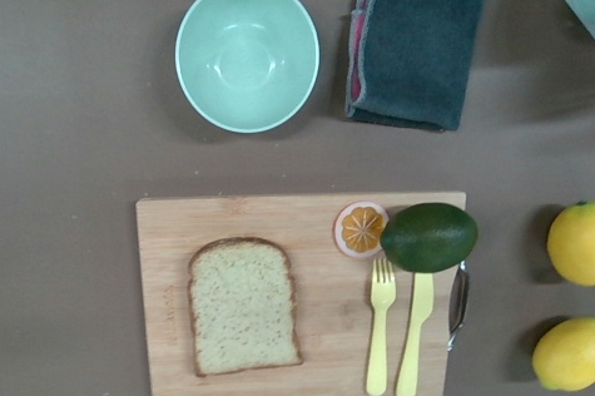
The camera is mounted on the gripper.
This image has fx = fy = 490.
Prompt: So which one is bigger in real life, the bread slice at <242, 298> or the green avocado?
Response: The bread slice

Prompt: Express, in the camera's frame, the shift needed to bring the orange slice at <362, 222> to the location of the bread slice at <242, 298>: left/right, up/down, forward/back. In cm, please.
Response: Left 12.0 cm, down 7.7 cm, forward 1.4 cm

Prompt: Using the cutting board at <175, 226> as the anchor, say whether the green avocado is right or left of it in the image.
Response: Right

Prompt: If the green avocado were slid to the bread slice at <242, 298>, which way would it move in the image, down or up?
Response: Down

